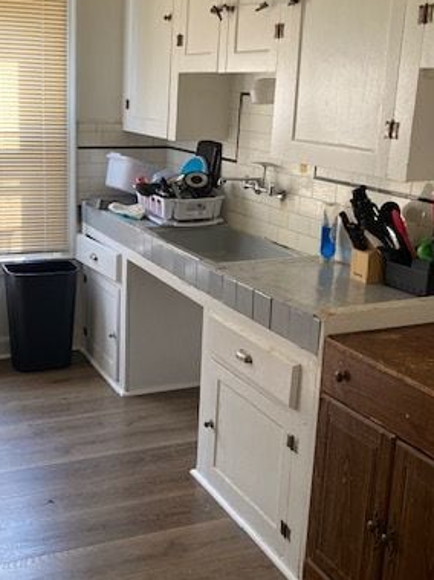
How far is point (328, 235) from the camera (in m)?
2.871
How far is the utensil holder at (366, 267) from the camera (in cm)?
250.8
